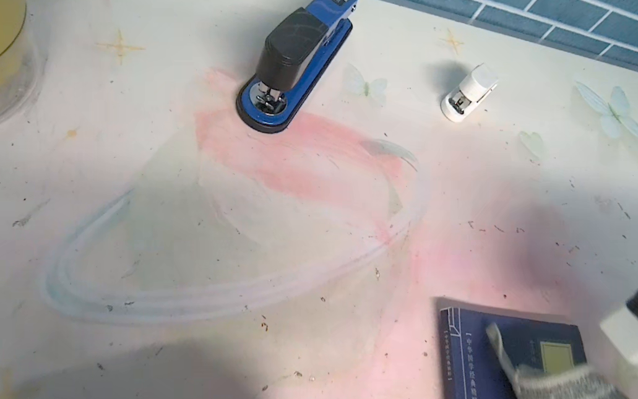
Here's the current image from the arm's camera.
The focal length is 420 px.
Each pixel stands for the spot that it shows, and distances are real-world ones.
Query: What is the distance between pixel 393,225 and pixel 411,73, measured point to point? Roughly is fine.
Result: ~0.16 metres
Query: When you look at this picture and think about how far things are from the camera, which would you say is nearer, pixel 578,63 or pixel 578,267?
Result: Pixel 578,267
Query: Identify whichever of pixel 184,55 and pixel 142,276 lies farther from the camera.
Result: Pixel 184,55
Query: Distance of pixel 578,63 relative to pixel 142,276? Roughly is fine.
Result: ~0.56 metres
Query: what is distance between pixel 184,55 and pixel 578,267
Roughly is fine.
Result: ~0.38 metres
